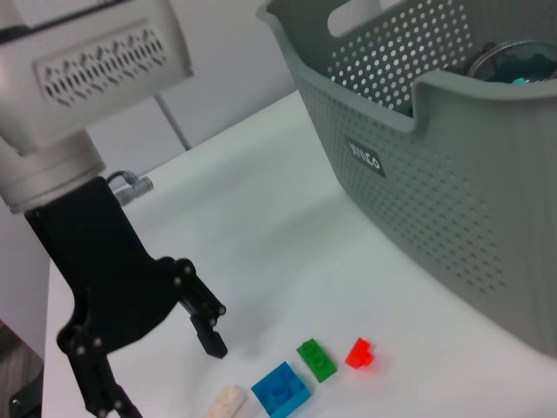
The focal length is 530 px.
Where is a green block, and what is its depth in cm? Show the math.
Position in the image: (310, 352)
Opposite edges: (308, 365), (325, 353)
Apparent span = √((325 - 308)² + (365 - 353)²) = 21 px
True span ≈ 1.5 cm
Depth = focal length × true span / apparent span = 530 × 1.5 / 21 = 37.9 cm
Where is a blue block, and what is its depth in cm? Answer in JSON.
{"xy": [281, 392], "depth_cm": 37.0}
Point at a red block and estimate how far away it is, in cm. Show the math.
Position in the image: (360, 357)
Opposite edges: (354, 368), (368, 343)
Apparent span = √((368 - 354)² + (368 - 343)²) = 29 px
True span ≈ 2.0 cm
Depth = focal length × true span / apparent span = 530 × 2.0 / 29 = 36.6 cm
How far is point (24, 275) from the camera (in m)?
0.801
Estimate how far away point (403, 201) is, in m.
0.365
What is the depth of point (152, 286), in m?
0.323
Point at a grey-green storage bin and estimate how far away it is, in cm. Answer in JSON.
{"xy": [455, 178], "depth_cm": 28.0}
